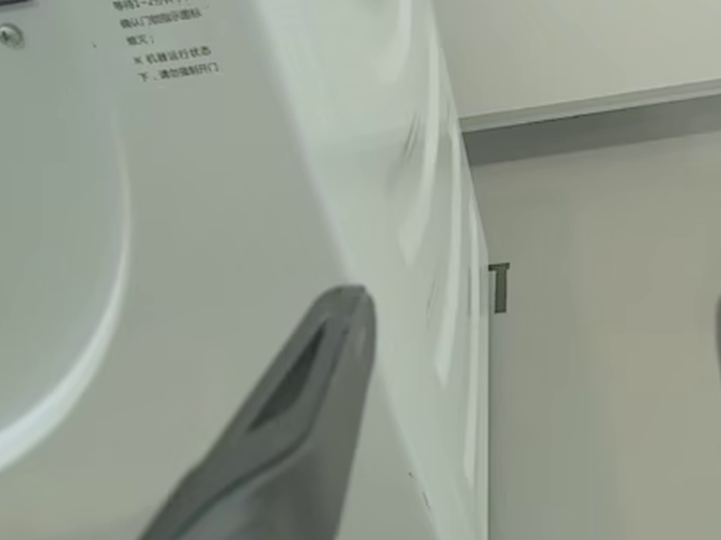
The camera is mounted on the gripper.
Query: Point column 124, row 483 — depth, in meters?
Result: Approx. 0.469 meters.
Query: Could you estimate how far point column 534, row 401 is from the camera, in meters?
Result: Approx. 0.763 meters.
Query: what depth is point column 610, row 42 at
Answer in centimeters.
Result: Approx. 98.9 centimeters.
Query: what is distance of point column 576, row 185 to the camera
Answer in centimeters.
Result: Approx. 103.9 centimeters.
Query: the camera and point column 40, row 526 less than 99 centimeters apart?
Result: Yes.
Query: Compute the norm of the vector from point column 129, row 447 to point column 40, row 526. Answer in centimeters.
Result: Approx. 8.3 centimeters.
